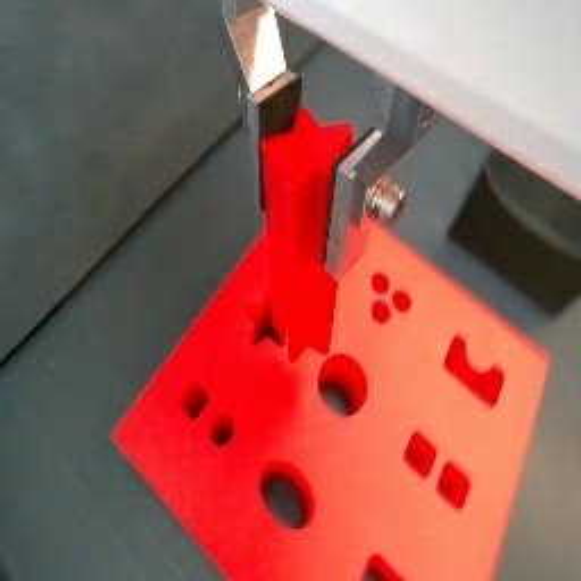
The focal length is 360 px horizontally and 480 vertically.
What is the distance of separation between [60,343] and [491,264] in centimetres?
40.7

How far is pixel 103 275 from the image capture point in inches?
12.98

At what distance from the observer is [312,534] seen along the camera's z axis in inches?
8.45

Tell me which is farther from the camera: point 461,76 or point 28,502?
point 28,502

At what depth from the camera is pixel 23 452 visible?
26.8cm

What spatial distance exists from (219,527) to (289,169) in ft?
0.561

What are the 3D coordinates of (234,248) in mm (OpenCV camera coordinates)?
(-48, -33, 350)

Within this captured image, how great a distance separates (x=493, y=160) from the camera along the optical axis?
38.7 centimetres

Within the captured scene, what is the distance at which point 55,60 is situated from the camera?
295 mm

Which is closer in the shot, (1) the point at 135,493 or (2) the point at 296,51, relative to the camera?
(1) the point at 135,493

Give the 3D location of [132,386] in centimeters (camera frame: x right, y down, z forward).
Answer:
(-12.4, 5.8, 29.2)

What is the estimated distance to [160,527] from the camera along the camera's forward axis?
0.254 meters

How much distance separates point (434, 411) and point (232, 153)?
0.284 m

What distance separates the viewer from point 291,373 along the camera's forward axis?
0.253 meters

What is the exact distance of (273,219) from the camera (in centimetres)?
14.0

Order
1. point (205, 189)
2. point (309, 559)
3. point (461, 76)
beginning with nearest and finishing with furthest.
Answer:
point (461, 76), point (309, 559), point (205, 189)

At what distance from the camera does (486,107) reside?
2.52 inches

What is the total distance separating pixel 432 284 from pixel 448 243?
3.91 inches

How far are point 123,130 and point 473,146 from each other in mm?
391

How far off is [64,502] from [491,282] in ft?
1.310

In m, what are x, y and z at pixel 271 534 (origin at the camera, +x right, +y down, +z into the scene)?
(-0.008, 0.109, 0.214)

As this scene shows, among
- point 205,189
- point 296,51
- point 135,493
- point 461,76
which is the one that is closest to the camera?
point 461,76

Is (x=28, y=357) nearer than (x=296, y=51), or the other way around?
(x=28, y=357)
